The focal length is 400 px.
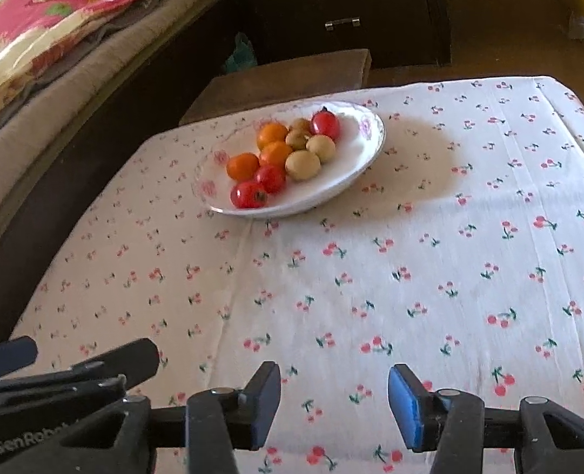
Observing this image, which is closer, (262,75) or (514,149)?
(514,149)

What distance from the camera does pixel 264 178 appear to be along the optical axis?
35.7 centimetres

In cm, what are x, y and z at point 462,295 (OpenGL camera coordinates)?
(11.0, -3.7, -24.4)

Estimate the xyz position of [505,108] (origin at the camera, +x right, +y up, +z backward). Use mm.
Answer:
(224, 145, -374)

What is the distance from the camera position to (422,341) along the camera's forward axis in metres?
0.230

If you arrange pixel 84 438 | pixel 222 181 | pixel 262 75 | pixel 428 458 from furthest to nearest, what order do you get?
pixel 262 75
pixel 222 181
pixel 428 458
pixel 84 438

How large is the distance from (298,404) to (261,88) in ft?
1.596

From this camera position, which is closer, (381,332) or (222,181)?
(381,332)

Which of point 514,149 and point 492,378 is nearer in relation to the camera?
point 492,378

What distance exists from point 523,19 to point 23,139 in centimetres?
147.8

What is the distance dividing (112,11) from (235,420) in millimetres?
758

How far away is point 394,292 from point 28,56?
0.601m

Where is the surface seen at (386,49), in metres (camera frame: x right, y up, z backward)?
(0.247, 0.528, -1.013)

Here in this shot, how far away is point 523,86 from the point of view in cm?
39.3

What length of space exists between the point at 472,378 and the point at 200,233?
0.266 m

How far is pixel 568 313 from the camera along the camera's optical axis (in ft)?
0.675

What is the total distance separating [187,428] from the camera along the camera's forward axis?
7.5 cm

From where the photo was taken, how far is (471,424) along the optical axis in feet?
0.236

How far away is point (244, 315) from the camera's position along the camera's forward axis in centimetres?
28.9

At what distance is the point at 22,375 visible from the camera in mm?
306

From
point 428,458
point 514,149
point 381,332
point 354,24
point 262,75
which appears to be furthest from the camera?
point 354,24

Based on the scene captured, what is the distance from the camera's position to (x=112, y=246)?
1.321 feet

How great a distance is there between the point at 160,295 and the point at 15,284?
229mm
